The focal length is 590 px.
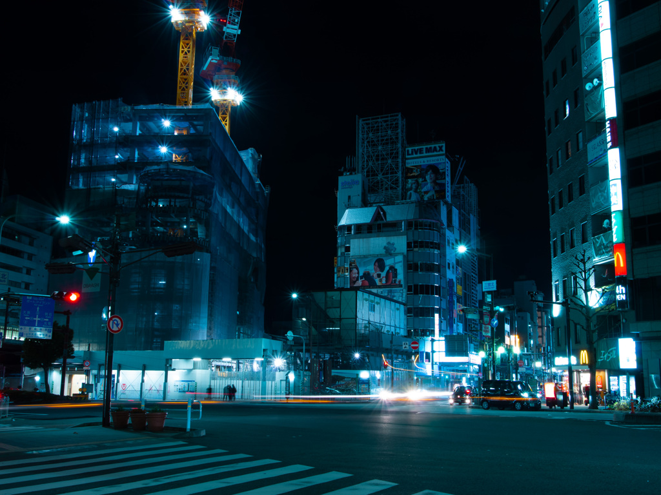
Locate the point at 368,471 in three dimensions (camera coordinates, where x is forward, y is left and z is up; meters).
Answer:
(11.94, -0.76, -4.53)

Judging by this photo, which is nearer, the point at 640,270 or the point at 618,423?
the point at 618,423

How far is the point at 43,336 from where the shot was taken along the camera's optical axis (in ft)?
116

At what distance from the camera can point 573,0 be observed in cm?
5219

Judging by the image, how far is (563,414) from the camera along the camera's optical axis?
35.2 m

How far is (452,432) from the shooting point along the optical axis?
20.4 meters

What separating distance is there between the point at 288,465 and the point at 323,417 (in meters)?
17.1

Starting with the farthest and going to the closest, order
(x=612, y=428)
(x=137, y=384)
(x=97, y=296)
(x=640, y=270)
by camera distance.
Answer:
(x=97, y=296) → (x=137, y=384) → (x=640, y=270) → (x=612, y=428)

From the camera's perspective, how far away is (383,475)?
451 inches

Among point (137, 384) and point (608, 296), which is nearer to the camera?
point (608, 296)

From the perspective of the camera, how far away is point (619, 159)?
41.4m

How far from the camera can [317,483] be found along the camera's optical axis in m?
10.7

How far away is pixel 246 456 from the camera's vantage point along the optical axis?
46.6ft

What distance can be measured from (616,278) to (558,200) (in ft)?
55.5

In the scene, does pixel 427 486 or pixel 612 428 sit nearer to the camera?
pixel 427 486

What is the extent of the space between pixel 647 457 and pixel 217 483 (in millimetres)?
10191

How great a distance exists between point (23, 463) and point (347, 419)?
16935mm

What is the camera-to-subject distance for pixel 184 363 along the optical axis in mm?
61094

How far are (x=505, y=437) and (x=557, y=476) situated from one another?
796 cm

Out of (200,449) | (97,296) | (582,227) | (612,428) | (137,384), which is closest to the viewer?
(200,449)

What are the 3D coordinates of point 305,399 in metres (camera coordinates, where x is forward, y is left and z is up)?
(54.97, 2.37, -14.14)

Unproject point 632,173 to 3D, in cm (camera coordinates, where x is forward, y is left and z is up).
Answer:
(4106, -2097, 514)

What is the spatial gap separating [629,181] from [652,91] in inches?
245
